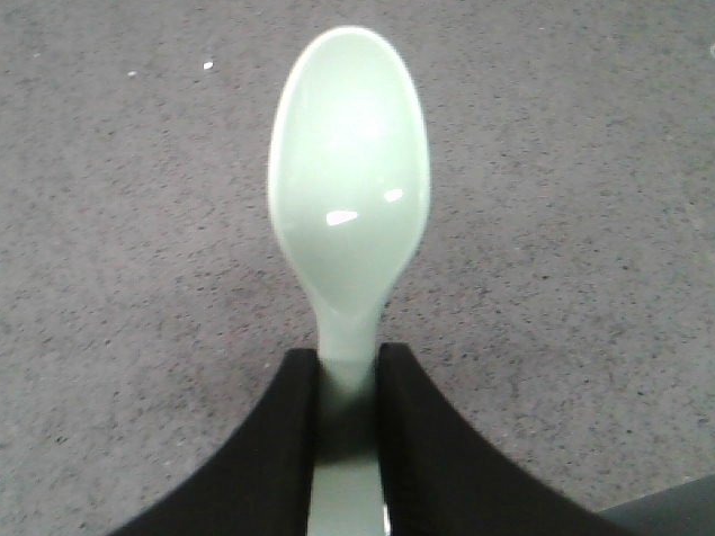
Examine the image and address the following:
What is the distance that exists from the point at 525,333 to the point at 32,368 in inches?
12.59

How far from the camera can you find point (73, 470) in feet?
1.11

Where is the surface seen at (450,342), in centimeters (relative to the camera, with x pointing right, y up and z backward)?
(6.2, -5.0, -37.6)

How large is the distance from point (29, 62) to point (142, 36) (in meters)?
0.09

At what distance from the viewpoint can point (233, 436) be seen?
0.08m

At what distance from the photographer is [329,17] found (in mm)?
447

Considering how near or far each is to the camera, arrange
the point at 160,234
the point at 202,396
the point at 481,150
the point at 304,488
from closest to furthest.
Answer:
the point at 304,488, the point at 202,396, the point at 160,234, the point at 481,150

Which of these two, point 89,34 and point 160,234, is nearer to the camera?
point 160,234

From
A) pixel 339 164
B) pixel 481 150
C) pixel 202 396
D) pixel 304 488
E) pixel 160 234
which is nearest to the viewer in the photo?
pixel 304 488

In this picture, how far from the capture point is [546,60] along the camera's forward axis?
0.45 metres

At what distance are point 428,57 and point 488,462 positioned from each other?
1.360ft

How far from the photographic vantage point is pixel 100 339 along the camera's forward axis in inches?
14.18

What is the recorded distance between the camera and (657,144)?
43.0 cm

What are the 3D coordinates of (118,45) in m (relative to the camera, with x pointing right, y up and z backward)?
(-0.186, 0.173, -0.426)

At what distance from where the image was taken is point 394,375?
0.10 metres

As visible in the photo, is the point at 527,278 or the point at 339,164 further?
the point at 527,278

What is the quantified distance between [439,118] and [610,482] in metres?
0.27

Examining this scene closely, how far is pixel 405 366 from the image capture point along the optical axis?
0.354 ft

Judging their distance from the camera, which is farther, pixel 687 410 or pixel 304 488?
pixel 687 410

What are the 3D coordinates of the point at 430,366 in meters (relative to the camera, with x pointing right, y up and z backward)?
(0.048, -0.065, -0.371)

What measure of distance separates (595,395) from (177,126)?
345mm

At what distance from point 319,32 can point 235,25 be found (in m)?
0.07

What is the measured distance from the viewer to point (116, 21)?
0.43m
